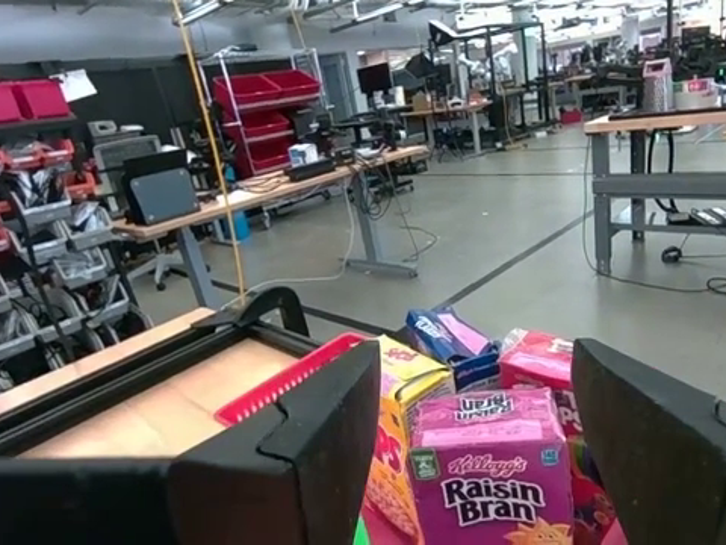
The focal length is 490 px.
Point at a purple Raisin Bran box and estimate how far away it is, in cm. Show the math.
Pixel: (487, 456)
Endpoints: (410, 467), (569, 467)
Apparent size = 569 - 410 = 159 px
True size ≈ 7.2 cm
Depth = focal length * true size / apparent size = 490 * 7.2 / 159 = 22.2 cm
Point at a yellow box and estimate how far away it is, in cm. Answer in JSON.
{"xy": [416, 377], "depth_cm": 27.3}
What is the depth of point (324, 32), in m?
5.18
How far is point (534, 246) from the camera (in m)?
3.25
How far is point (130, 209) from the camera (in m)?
1.97
